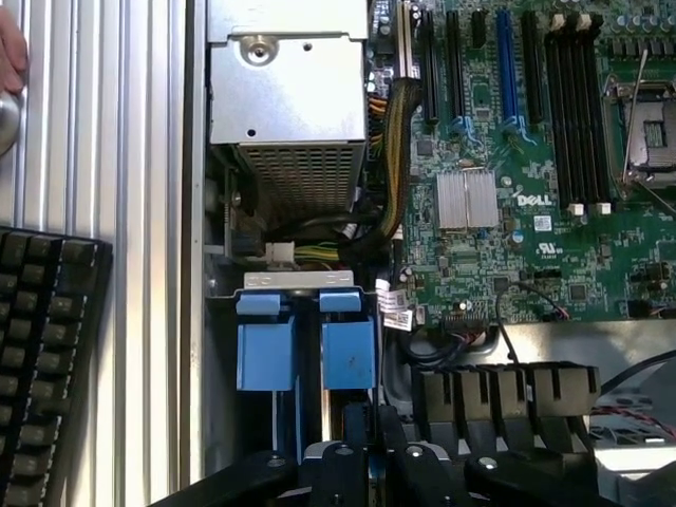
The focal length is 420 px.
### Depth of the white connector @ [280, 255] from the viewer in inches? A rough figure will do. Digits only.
9

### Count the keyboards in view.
One.

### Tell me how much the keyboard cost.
Can't tell from the photo.

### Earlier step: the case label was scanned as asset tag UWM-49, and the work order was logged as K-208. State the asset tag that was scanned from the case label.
UWM-49

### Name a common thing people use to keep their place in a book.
A bookmark.

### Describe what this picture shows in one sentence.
An open desktop computer case with a green circuit board, a metal power supply and blue plastic drive holders sits on a ridged metal surface beside a keyboard, with a black gripper at the bottom edge.

